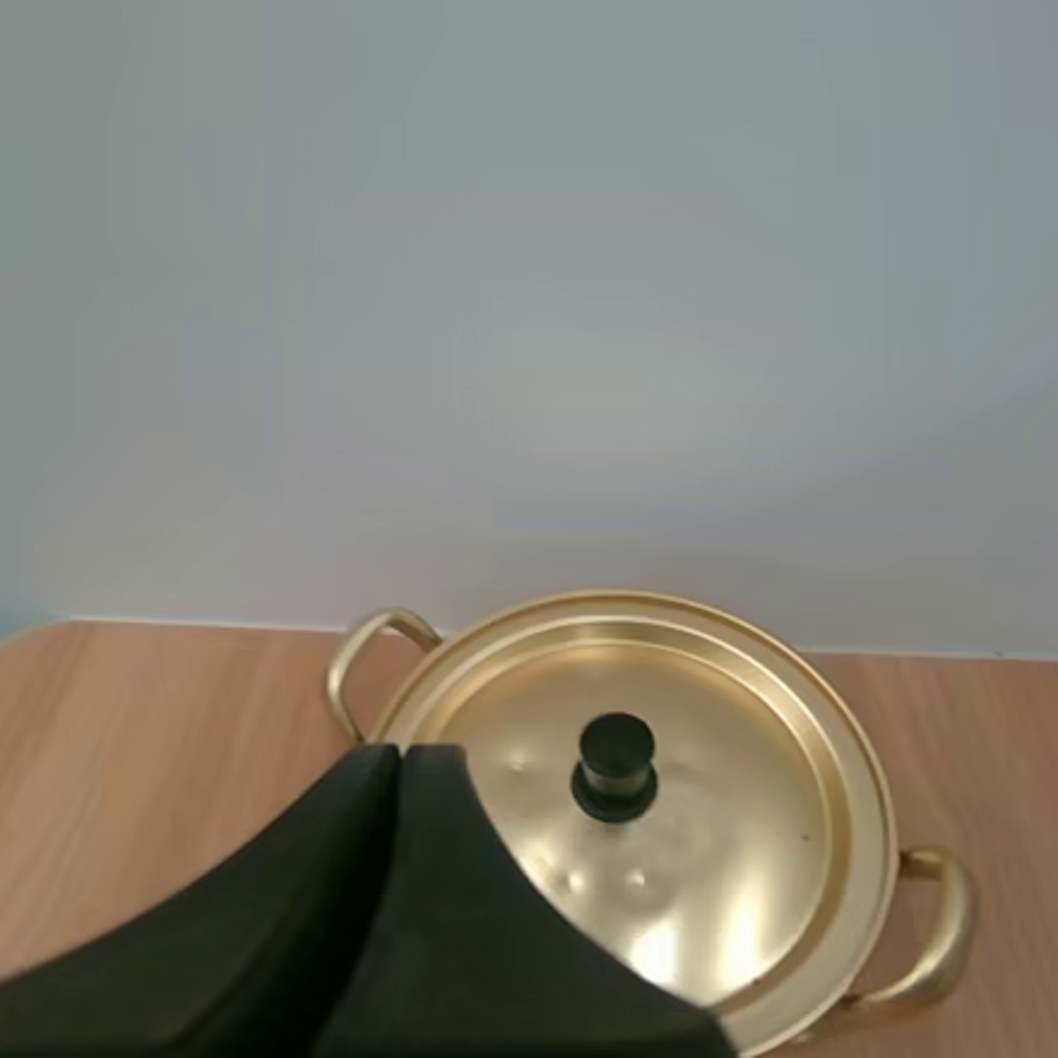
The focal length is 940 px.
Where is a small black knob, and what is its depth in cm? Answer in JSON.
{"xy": [616, 775], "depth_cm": 28.1}
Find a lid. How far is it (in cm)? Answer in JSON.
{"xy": [679, 782], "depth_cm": 30.3}
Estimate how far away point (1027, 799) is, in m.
0.372
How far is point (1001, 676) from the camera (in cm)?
41.4
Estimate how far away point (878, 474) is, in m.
0.354
